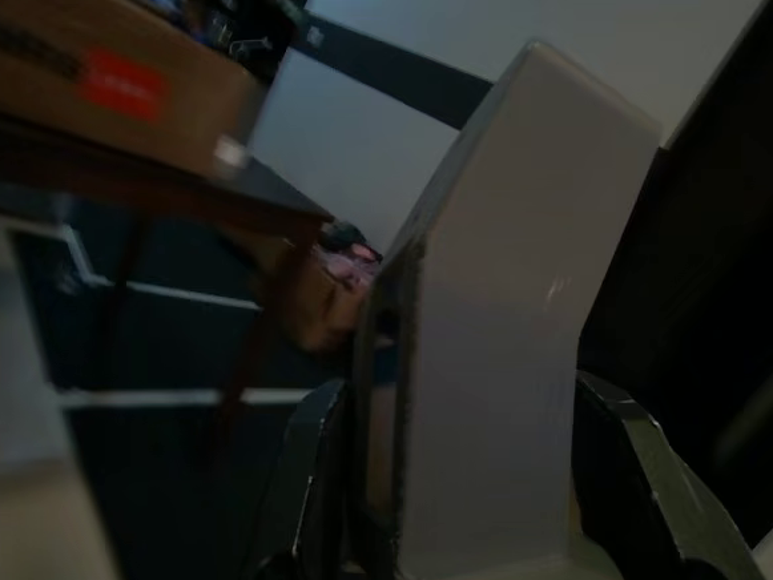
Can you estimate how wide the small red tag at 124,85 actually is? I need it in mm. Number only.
69
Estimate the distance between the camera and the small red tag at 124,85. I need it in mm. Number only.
719
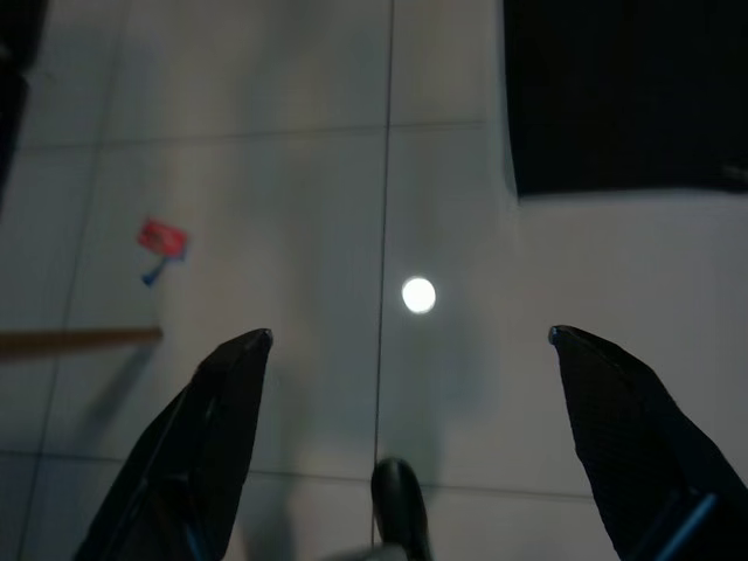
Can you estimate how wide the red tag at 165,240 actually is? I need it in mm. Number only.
53
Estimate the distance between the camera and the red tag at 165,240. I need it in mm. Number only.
821
